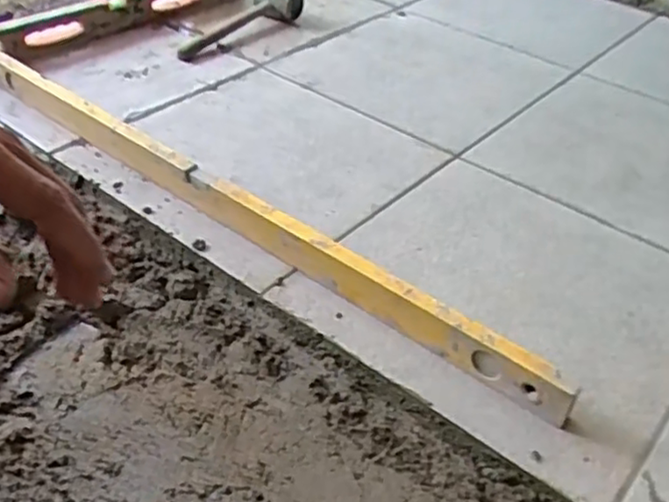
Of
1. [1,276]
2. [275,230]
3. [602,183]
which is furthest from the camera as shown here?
[602,183]

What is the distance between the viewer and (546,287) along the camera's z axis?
81.0 cm

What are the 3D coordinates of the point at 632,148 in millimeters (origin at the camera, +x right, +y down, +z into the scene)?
(456, -156, 1065)

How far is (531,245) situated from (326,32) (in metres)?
0.70

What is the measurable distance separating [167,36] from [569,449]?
38.75 inches

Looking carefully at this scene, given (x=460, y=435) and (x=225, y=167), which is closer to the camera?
(x=460, y=435)

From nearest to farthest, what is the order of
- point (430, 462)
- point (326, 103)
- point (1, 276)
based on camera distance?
point (1, 276) → point (430, 462) → point (326, 103)

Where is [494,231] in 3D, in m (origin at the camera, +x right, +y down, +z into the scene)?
(0.204, -0.025, 0.892)

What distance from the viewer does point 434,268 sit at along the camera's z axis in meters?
0.83

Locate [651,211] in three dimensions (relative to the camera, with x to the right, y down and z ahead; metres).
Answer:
(0.427, -0.052, 0.936)

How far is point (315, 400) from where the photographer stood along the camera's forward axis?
682mm

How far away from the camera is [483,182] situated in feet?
3.22

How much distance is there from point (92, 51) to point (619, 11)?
3.954 feet

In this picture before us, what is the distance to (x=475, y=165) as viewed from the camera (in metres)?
1.02

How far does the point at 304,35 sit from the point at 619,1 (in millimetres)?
875

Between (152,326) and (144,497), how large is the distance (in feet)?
0.64

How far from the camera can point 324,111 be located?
1.10 m

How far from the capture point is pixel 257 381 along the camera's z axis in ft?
2.28

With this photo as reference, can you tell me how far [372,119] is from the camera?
3.609 ft

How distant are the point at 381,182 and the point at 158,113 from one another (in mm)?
354

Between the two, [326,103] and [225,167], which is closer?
[225,167]

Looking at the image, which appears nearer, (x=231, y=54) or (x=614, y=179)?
(x=614, y=179)

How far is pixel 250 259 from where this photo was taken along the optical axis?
0.81 meters
